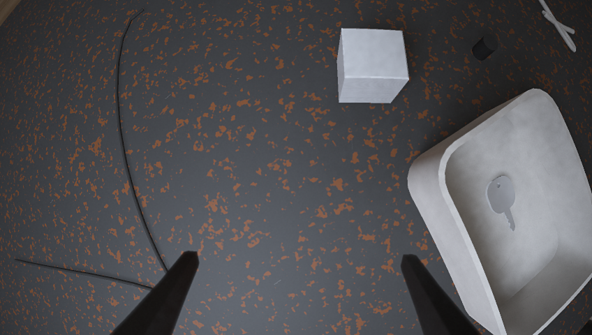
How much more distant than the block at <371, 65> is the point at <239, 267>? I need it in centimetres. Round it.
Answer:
5 cm
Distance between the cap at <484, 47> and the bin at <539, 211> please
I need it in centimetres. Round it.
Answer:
15 cm
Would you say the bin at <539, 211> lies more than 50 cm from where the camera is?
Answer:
no
